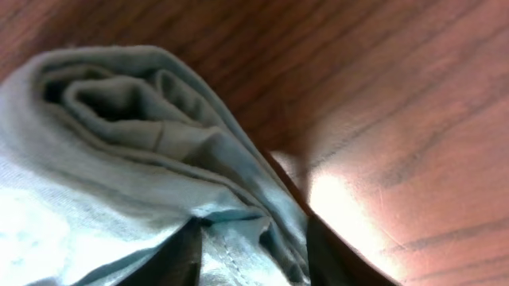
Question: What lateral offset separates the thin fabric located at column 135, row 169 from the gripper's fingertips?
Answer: 3.4 cm to the left

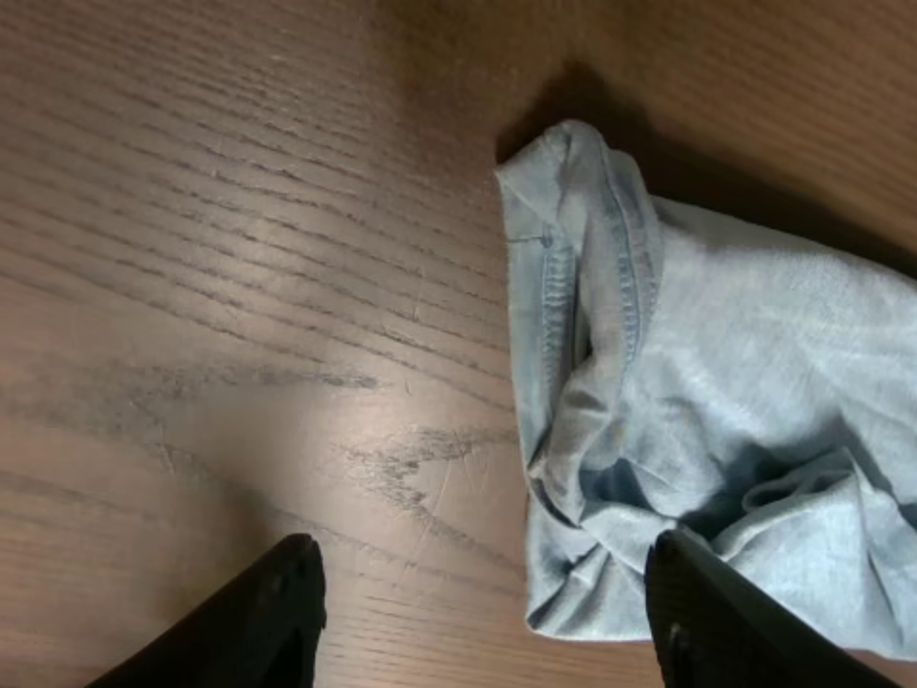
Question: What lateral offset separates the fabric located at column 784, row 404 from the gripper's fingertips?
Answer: 10.2 cm to the right

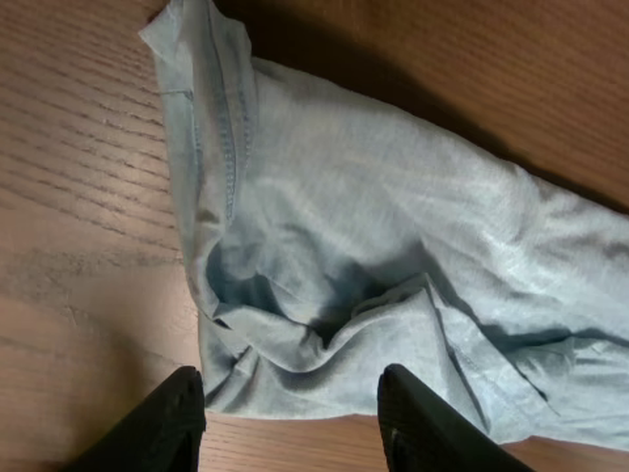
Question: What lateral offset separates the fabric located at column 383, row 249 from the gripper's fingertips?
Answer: 4.4 cm to the right

